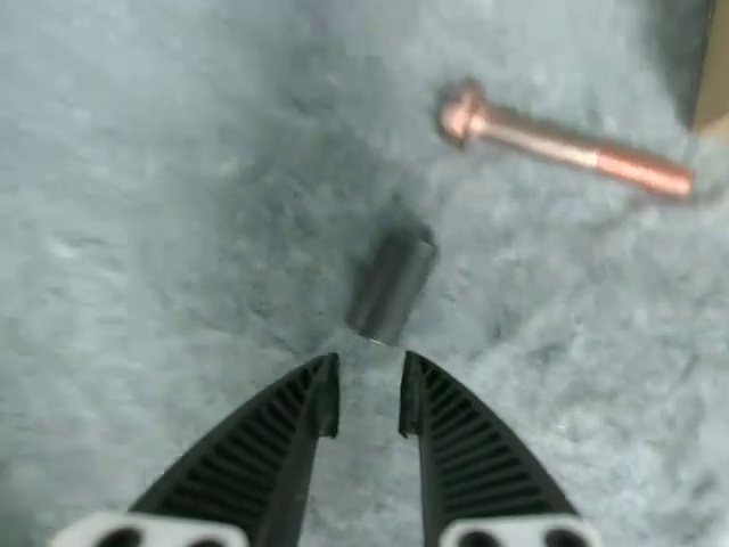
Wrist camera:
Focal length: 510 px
Can you tell how far the bolt seen at (564, 141) is from the camera in centimeters?
Answer: about 15.2 centimetres
How far back from the lens is the sleeve seen at (390, 286) in centimeters?
Answer: about 15.6 centimetres
What's the camera's distance to the point at (254, 195) in centimeters?
Answer: about 17.8 centimetres
what depth is the point at (633, 328) at
[centimeters]
Answer: about 15.2 centimetres
Say which is more distant from the camera: the point at (494, 427) or the point at (701, 184).
Answer: the point at (701, 184)
What's the z-distance of the point at (396, 169) from the camera in centimeters?
Answer: about 16.9 centimetres
How far is the point at (322, 75) from me, looking through this camera in centimeters?
Answer: about 17.6 centimetres
Guess how far the point at (697, 266) is from the lens. [centimeters]
Answer: about 15.0 centimetres
